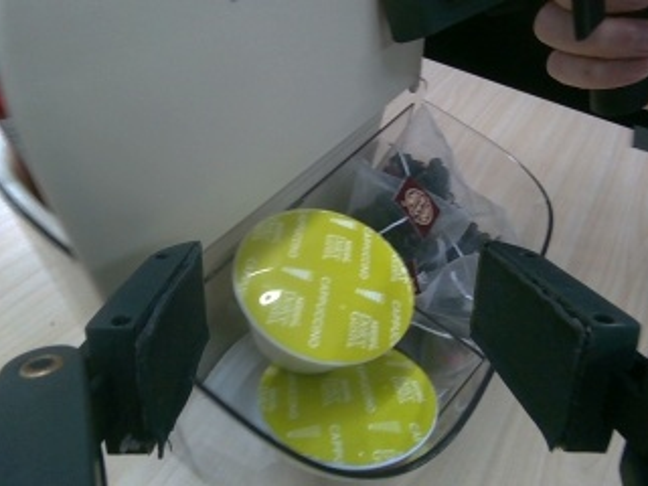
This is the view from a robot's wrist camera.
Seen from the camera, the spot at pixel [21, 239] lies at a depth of 27.5 centimetres.
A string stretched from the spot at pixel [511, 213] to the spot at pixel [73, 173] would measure 16.8 centimetres.
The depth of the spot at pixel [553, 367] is 7.4 centimetres.
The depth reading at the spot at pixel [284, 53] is 12.1 centimetres.
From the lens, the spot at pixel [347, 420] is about 12.5 centimetres away.
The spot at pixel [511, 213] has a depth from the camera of 19.1 centimetres.
